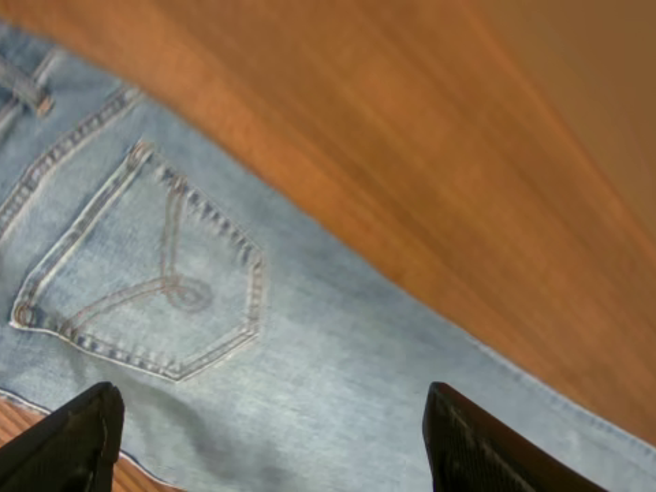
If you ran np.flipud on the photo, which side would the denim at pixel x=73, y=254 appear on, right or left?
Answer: left
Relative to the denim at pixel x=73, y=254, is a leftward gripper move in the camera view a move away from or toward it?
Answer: toward
